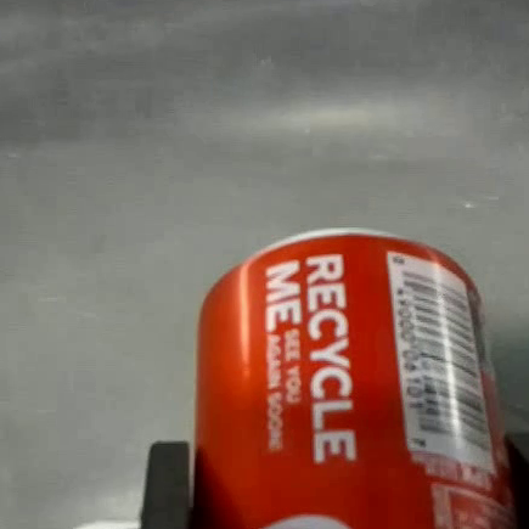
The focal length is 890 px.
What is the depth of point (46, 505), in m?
0.305
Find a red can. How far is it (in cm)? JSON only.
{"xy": [354, 501], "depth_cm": 13.2}
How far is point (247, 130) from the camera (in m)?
0.208
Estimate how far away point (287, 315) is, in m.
0.152
